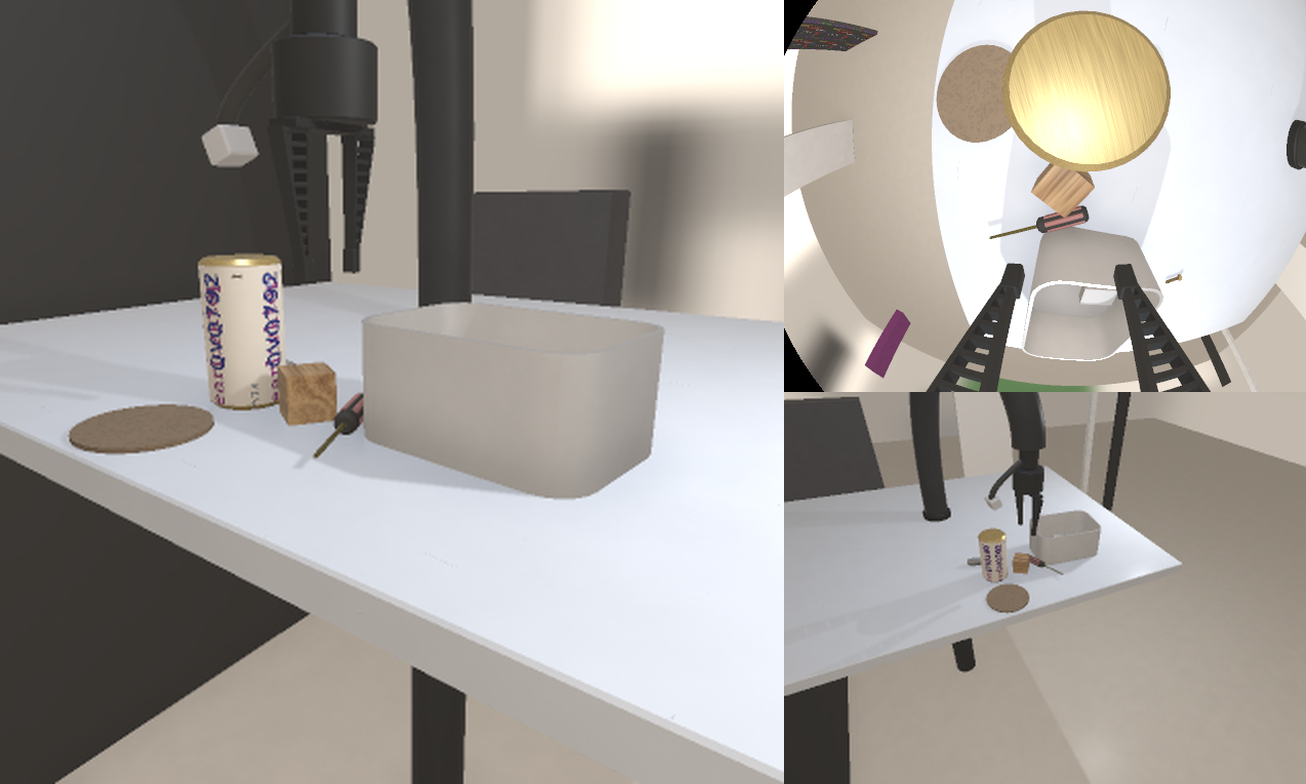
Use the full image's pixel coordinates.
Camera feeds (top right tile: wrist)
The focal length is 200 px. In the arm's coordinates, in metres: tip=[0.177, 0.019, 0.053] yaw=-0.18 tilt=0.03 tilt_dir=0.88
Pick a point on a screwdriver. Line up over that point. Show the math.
Screwdriver: at (1055, 222)
Going straight down, the gripper lands at: (1068, 212)
Gap right in the picture ≈ -0.012 m
Gap up in the picture ≈ -0.022 m
Picture right, in the arm's axes = (cos(yaw), sin(yaw)) = (cos(-0.18), sin(-0.18)) = (0.984, -0.179)
Picture up, in the arm's axes = (-sin(yaw), cos(yaw)) = (0.179, 0.984)
Move = gap right · picture right + gap up · picture up = -0.012 · (0.984, -0.179) + (-0.022) · (0.179, 0.984) = (-0.016, -0.019) m
New position = tip + move = (0.177, 0.019) + (-0.016, -0.019) = (0.161, 0.000) m
Distance to move = √((-0.016)² + (-0.019)²) = 0.025 m
Lined up already (within 0.02 m)? 0.025 ≥ 0.02, so no
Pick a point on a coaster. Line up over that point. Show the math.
Coaster: at (974, 95)
Going straight down, the gripper lands at: (1068, 212)
Gap right in the picture ≈ -0.093 m
Gap up in the picture ≈ 0.108 m
Picture right, in the arm's axes = (cos(yaw), sin(yaw)) = (cos(-0.18), sin(-0.18)) = (0.984, -0.179)
Picture up, in the arm's axes = (-sin(yaw), cos(yaw)) = (0.179, 0.984)
Move = gap right · picture right + gap up · picture up = -0.093 · (0.984, -0.179) + 0.108 · (0.179, 0.984) = (-0.072, 0.123) m
New position = tip + move = (0.177, 0.019) + (-0.072, 0.123) = (0.105, 0.142) m
Distance to move = √((-0.072)² + 0.123²) = 0.143 m
Lined up already (within 0.02 m)? 0.143 ≥ 0.02, so no
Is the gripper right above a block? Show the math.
Block: at (1097, 296)
Going straight down, the gripper lands at: (1068, 212)
Gap right in the picture ≈ 0.041 m
Gap up in the picture ≈ -0.139 m
Picture right, in the arm's axes = (cos(yaw), sin(yaw)) = (cos(-0.18), sin(-0.18)) = (0.984, -0.179)
Picture up, in the arm's axes = (-sin(yaw), cos(yaw)) = (0.179, 0.984)
Move = gap right · picture right + gap up · picture up = 0.041 · (0.984, -0.179) + (-0.139) · (0.179, 0.984) = (0.015, -0.144) m
New position = tip + move = (0.177, 0.019) + (0.015, -0.144) = (0.192, -0.125) m
Distance to move = √(0.015² + (-0.144)²) = 0.145 m
Lined up (within 0.02 m)? 0.145 ≥ 0.02, so no
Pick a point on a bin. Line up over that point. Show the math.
Bin: at (1060, 305)
Going straight down, the gripper lands at: (1068, 212)
Gap right in the picture ≈ -0.011 m
Gap up in the picture ≈ -0.186 m
Picture right, in the arm's axes = (cos(yaw), sin(yaw)) = (cos(-0.18), sin(-0.18)) = (0.984, -0.179)
Picture up, in the arm's axes = (-sin(yaw), cos(yaw)) = (0.179, 0.984)
Move = gap right · picture right + gap up · picture up = -0.011 · (0.984, -0.179) + (-0.186) · (0.179, 0.984) = (-0.044, -0.181) m
New position = tip + move = (0.177, 0.019) + (-0.044, -0.181) = (0.133, -0.162) m
Distance to move = √((-0.044)² + (-0.181)²) = 0.186 m
Lined up already (within 0.02 m)? 0.186 ≥ 0.02, so no
